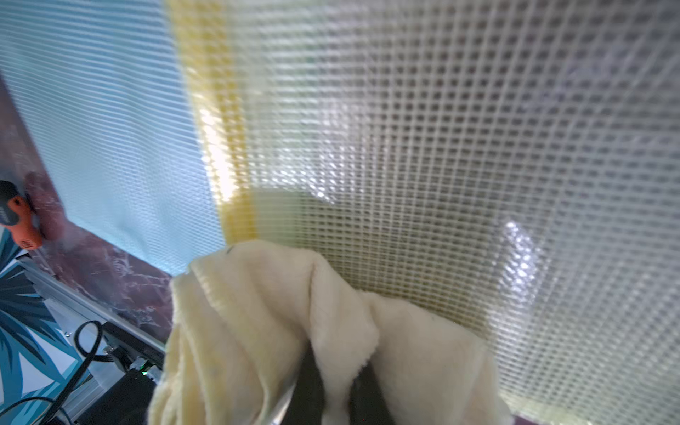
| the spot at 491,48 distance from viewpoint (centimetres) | 6.2 |
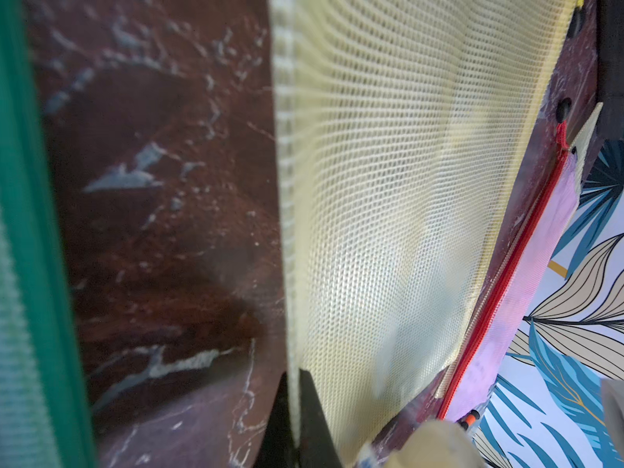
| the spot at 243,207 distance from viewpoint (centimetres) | 7.6 |
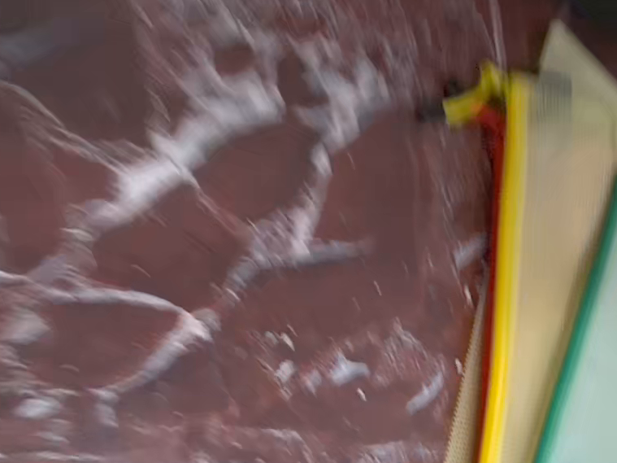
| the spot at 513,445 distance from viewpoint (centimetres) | 36.1 |
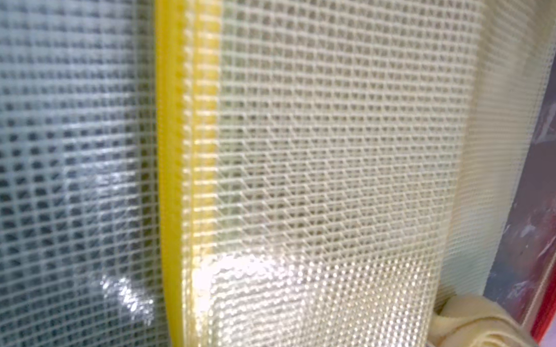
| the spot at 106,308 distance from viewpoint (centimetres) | 7.8 |
